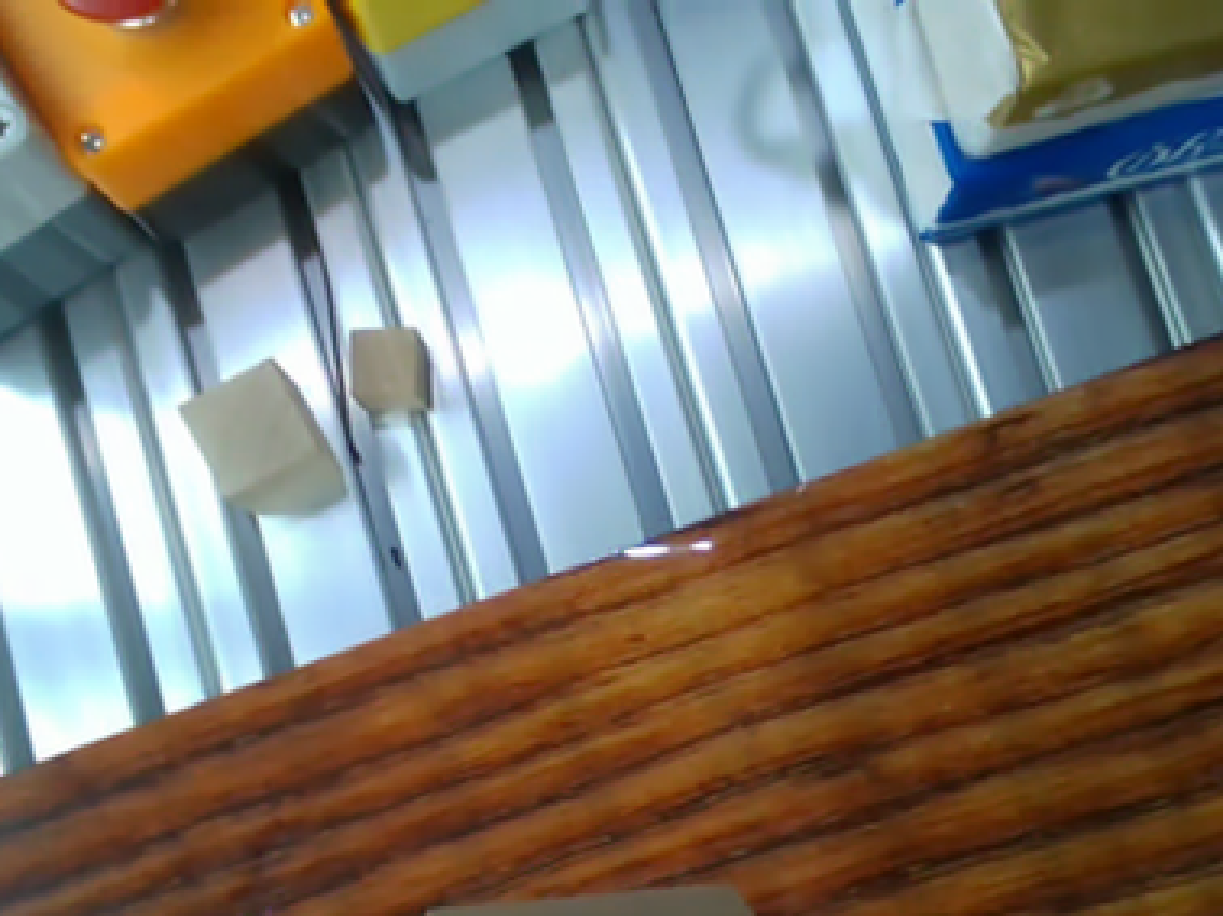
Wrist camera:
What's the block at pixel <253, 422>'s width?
3.3 centimeters
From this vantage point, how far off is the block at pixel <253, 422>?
41.0 centimeters
